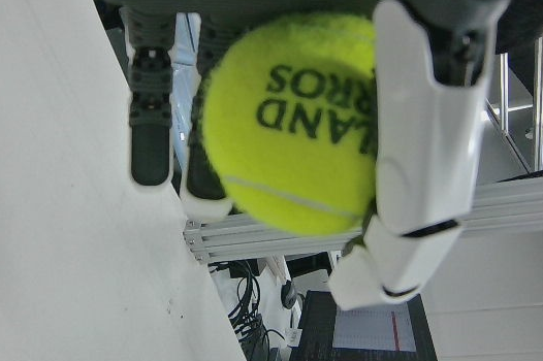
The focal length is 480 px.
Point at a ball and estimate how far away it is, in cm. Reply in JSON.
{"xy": [290, 127], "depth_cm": 10.3}
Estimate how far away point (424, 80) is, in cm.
7.9
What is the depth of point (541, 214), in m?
0.548
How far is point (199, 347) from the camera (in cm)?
67.0
